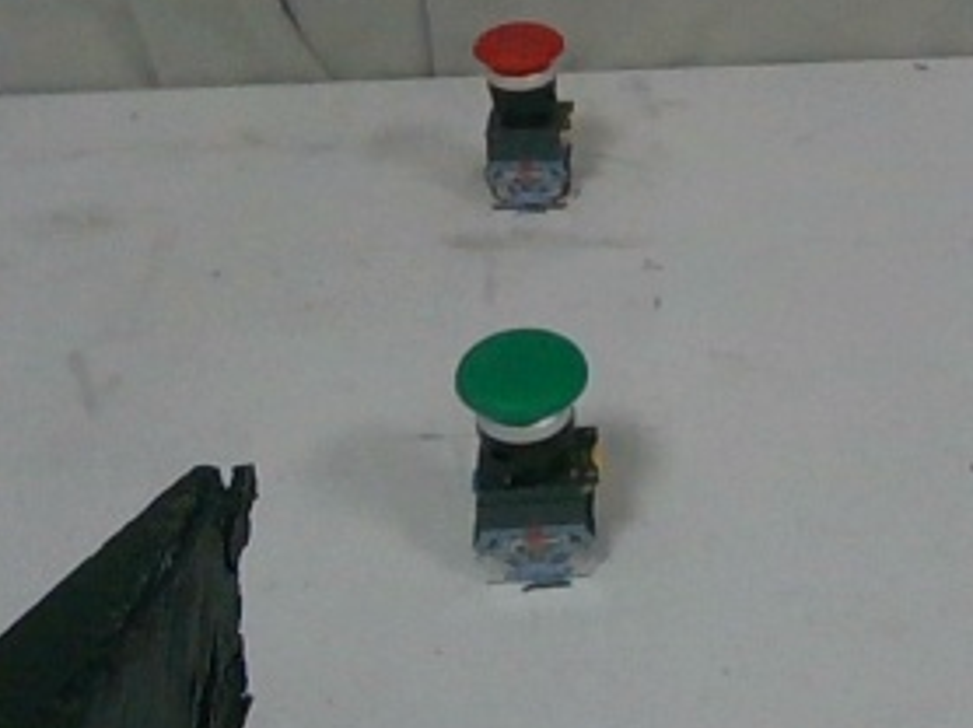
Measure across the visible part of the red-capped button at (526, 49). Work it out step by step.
Actual size ≈ 3.7 cm
Opposite edges: (474, 49), (561, 49)
Size in the image = 561 − 474 = 87 px
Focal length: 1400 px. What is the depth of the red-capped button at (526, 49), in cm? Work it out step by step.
Depth = focal length × actual size ÷ size in the image = 1400 × 3.7 ÷ 87 = 59.5 cm
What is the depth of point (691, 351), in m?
0.53
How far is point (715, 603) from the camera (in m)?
0.42
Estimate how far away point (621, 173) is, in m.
0.64
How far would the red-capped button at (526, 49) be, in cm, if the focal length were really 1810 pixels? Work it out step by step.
Depth = focal length × actual size ÷ size in the image = 1810 × 3.7 ÷ 87 = 77.0 cm
